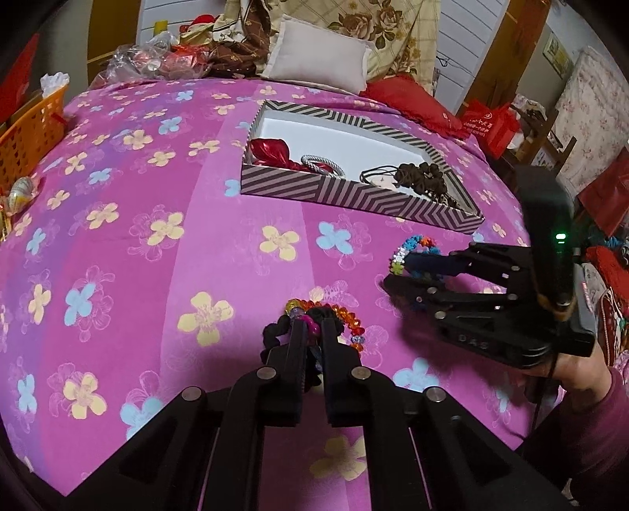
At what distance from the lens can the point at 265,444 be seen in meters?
0.116

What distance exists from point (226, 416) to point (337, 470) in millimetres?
114

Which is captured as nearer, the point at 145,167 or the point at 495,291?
the point at 145,167

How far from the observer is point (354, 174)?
305 mm

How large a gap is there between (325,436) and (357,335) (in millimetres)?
79

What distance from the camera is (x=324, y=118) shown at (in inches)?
14.47

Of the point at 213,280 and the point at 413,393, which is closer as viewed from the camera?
the point at 413,393

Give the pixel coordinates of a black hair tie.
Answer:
(273,332)

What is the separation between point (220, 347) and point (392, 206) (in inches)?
8.80

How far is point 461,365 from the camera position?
0.179m

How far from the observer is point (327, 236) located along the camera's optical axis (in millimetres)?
228

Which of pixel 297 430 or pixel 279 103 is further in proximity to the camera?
pixel 279 103

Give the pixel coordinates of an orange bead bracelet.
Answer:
[343,313]

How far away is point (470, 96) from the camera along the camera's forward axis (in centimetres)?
92.3

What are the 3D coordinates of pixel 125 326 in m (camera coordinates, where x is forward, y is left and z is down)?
(0.131, 0.137, 0.045)

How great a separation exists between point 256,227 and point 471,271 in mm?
200

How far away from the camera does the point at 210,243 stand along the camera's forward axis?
0.191 meters

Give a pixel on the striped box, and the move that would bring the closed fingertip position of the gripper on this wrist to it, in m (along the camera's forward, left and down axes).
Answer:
(334, 197), offset (0.114, -0.021, -0.104)

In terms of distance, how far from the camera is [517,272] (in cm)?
13.9

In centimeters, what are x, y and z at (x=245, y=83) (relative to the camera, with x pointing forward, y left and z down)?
(49.0, 18.4, -47.8)
